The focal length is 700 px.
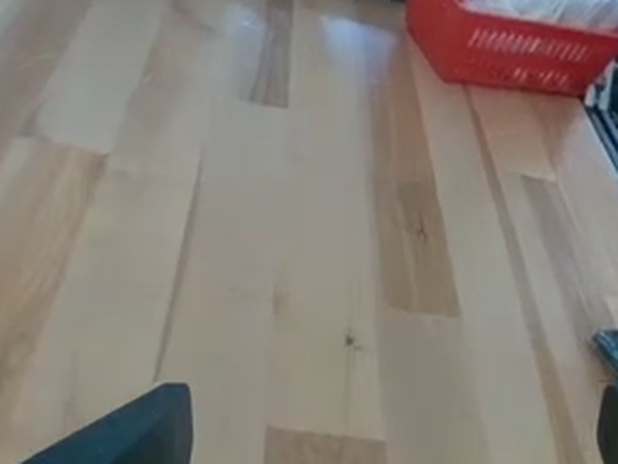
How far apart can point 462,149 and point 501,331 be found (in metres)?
0.157

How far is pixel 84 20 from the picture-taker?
1.486 feet

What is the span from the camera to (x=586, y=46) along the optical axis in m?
0.511

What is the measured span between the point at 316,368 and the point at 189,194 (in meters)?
0.116

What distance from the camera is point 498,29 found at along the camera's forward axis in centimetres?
49.0

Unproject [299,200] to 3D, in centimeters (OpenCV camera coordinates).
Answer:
(-0.4, -1.5, 36.4)

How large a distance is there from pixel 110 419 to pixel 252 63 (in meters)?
0.397

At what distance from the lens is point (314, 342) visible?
291 mm

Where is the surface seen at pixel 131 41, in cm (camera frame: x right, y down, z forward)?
(-10.9, -11.6, 44.7)

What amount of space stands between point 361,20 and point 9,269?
14.31 inches

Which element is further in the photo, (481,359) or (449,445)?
(481,359)

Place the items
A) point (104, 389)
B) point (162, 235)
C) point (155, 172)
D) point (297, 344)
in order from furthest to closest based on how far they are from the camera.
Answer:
point (155, 172) > point (162, 235) > point (297, 344) > point (104, 389)

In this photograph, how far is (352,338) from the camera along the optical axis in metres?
0.298

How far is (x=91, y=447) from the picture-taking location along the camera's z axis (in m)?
0.079

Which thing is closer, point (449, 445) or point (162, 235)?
point (449, 445)

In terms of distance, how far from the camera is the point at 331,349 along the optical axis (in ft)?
0.955

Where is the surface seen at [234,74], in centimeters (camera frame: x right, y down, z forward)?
(-4.5, -9.7, 44.7)

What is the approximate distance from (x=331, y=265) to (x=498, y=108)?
0.235m

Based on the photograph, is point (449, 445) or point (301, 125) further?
point (301, 125)

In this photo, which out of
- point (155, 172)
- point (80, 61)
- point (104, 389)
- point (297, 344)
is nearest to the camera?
point (104, 389)

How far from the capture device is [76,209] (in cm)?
32.1

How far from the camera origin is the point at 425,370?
11.55 inches

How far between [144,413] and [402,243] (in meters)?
0.275
